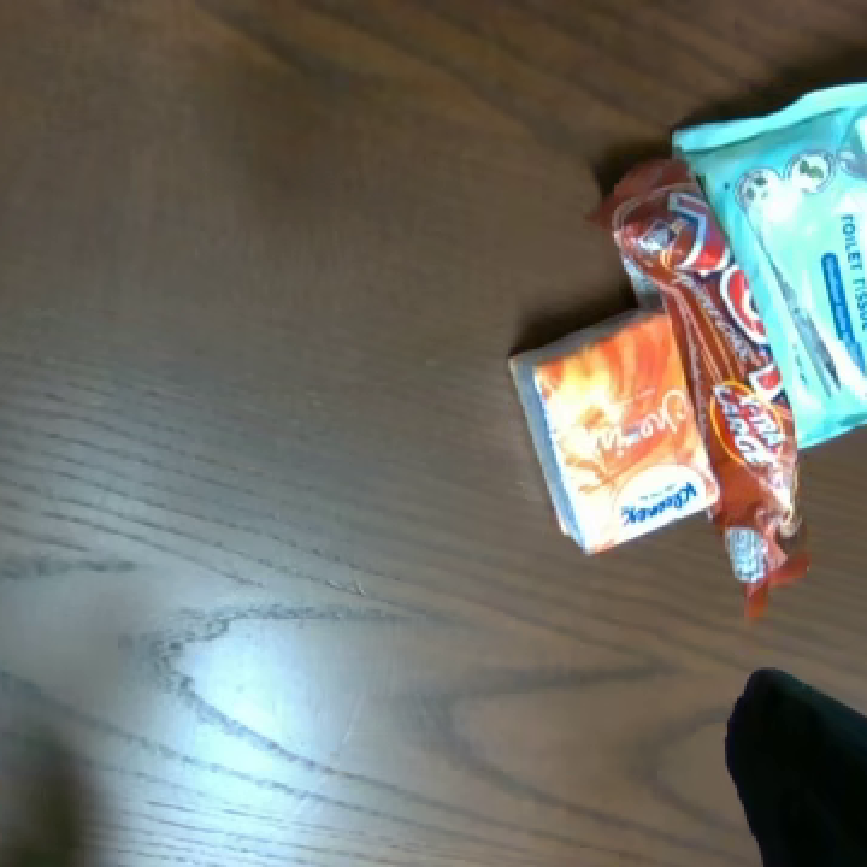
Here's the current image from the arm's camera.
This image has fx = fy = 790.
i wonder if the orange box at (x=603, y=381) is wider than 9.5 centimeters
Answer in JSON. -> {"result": false}
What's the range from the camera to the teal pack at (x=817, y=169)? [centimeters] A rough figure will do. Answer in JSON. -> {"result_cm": 25}
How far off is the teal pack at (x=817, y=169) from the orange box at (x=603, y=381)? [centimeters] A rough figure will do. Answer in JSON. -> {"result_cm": 10}
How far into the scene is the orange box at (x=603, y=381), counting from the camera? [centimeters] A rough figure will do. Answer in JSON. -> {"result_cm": 26}
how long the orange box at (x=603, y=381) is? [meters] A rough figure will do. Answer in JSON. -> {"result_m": 0.07}
